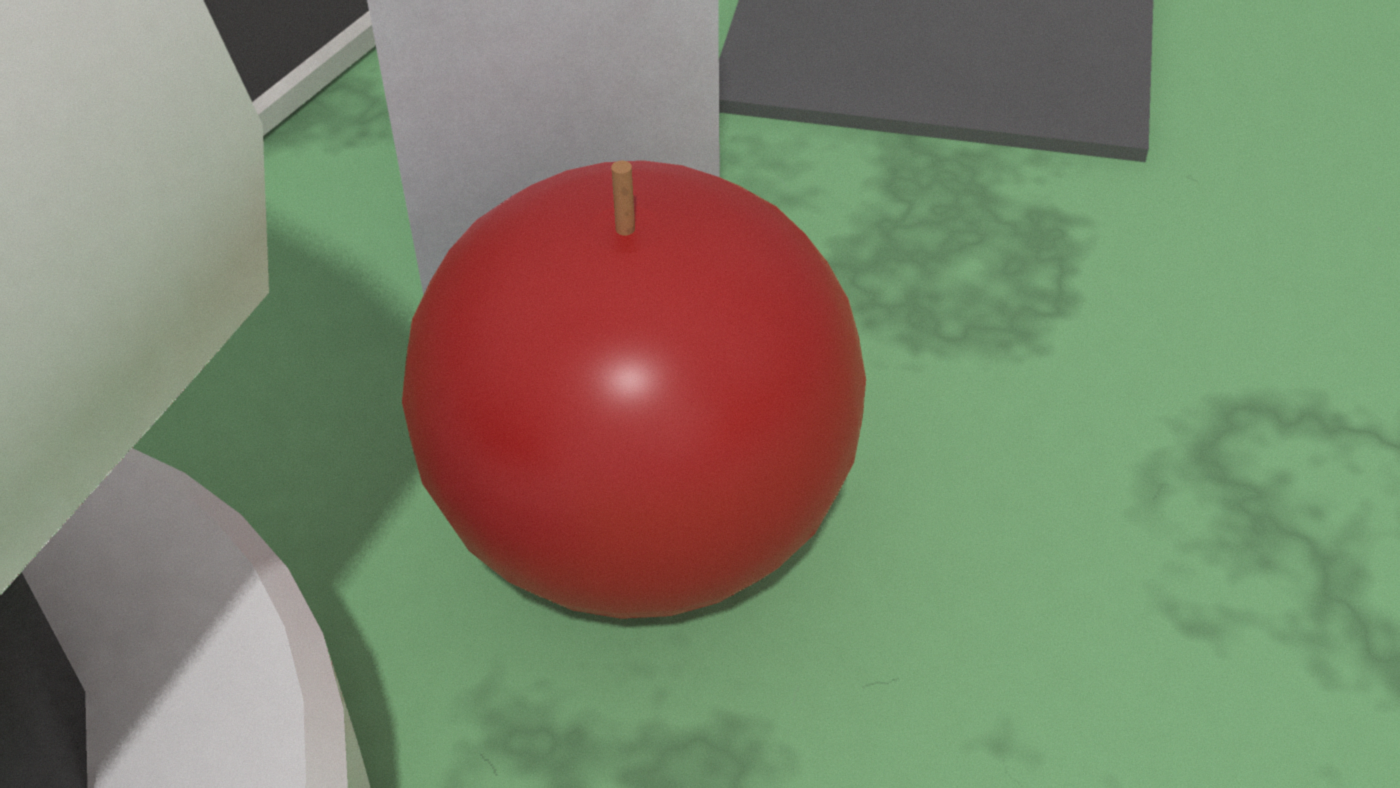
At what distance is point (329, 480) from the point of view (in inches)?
10.17

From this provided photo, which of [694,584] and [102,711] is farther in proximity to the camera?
[694,584]

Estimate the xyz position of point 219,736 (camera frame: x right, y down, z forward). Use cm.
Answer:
(-5.5, 3.9, 18.7)

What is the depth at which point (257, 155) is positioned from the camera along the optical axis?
146mm

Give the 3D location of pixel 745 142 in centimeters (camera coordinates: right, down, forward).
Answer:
(0.9, -4.9, 31.5)

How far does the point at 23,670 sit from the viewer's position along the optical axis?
16.6 cm

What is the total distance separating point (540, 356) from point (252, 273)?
51 millimetres

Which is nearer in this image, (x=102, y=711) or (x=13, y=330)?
(x=13, y=330)

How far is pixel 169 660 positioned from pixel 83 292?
0.256 feet

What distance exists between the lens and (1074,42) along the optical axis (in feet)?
1.085

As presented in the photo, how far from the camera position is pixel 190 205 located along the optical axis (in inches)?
5.43

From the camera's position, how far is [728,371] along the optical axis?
7.92 inches

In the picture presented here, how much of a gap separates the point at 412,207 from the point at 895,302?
8.5 cm

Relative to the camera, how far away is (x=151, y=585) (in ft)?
0.661

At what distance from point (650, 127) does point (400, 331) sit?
60 millimetres

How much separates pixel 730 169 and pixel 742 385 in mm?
116

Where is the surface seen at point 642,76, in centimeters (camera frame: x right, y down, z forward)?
(-0.9, -4.8, 24.8)

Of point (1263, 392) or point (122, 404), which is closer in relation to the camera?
point (122, 404)

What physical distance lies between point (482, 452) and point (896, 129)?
142 mm

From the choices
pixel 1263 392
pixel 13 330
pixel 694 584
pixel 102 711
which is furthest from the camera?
pixel 1263 392

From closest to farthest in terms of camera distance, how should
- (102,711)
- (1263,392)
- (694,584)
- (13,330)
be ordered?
1. (13,330)
2. (102,711)
3. (694,584)
4. (1263,392)

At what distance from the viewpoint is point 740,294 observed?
20.5 cm

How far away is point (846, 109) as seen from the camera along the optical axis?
317 mm
